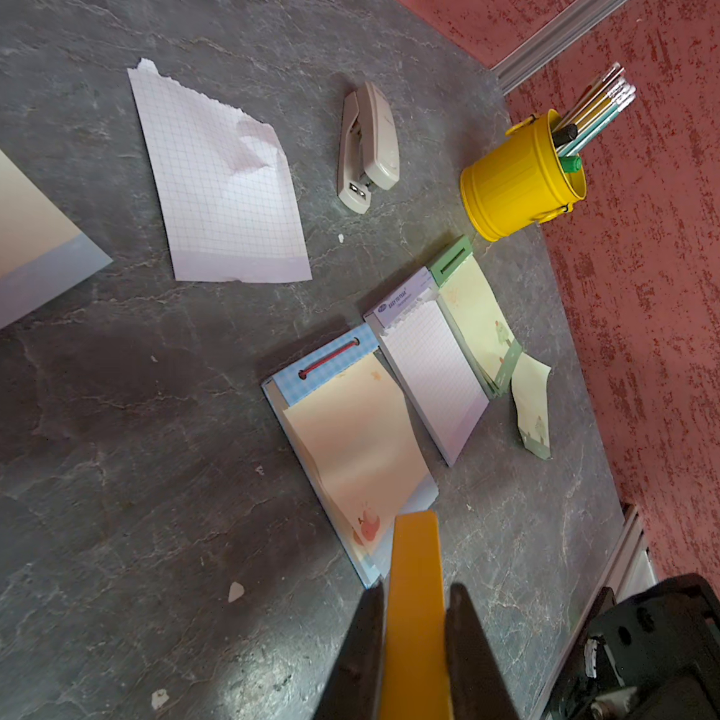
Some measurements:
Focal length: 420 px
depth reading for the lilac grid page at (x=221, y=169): 26.2 cm
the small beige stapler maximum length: 10.0 cm
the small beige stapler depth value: 33.3 cm
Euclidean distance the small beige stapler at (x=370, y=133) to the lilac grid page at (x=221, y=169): 12.6 cm
